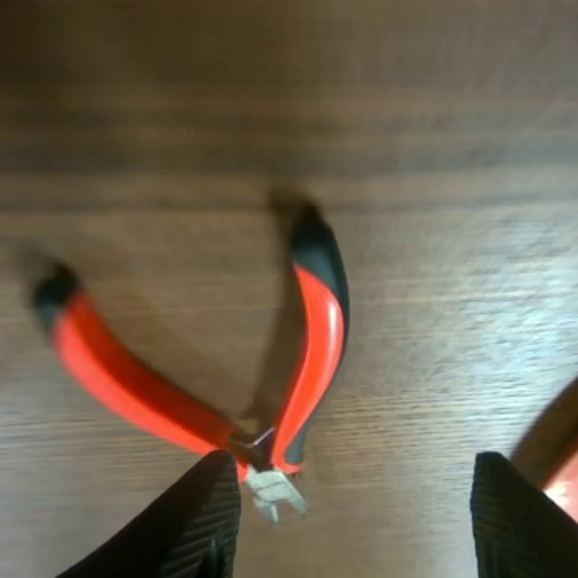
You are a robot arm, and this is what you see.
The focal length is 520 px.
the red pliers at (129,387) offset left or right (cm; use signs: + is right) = -6.2
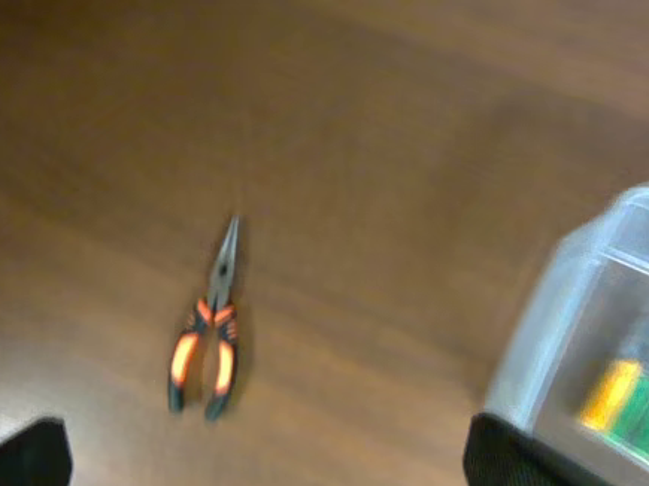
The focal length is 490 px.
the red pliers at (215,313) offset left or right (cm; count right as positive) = -4.7
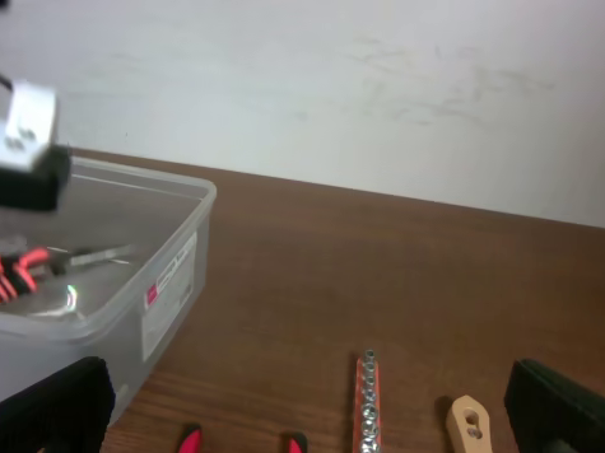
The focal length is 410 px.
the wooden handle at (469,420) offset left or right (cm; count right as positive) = 10.9
